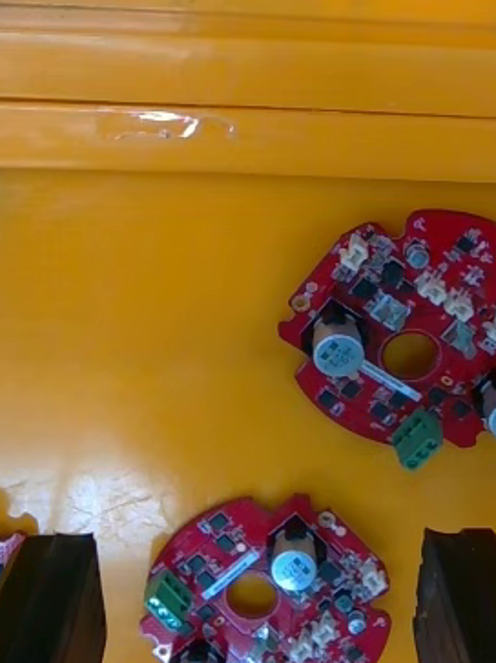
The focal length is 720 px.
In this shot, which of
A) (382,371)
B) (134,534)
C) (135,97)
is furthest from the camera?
(134,534)

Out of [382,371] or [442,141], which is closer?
[442,141]

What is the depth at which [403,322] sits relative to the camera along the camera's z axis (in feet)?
0.782

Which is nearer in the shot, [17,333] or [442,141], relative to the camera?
[442,141]

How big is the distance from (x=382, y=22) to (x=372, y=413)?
133 mm

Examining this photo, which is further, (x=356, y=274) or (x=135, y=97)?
(x=356, y=274)

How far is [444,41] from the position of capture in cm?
19.4

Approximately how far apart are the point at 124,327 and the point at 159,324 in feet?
0.039

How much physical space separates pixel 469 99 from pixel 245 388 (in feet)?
0.441

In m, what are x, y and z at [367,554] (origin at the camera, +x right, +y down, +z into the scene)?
(0.044, 0.080, 0.277)

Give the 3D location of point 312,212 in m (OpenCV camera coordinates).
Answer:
(0.021, -0.039, 0.230)

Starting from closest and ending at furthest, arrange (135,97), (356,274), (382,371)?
(135,97) < (356,274) < (382,371)

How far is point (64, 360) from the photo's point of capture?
25.1 centimetres

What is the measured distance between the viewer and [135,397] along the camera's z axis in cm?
25.8

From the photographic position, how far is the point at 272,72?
152 mm

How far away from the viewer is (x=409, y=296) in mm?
233

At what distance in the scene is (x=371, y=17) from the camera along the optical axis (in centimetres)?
20.7

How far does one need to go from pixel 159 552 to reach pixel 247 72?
196 mm

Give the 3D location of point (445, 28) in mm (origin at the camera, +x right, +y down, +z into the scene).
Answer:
(61, -93, 208)

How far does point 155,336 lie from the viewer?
0.248m

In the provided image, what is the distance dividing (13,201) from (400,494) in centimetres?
17.4

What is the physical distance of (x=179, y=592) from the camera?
0.284 m

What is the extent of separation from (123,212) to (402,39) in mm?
102
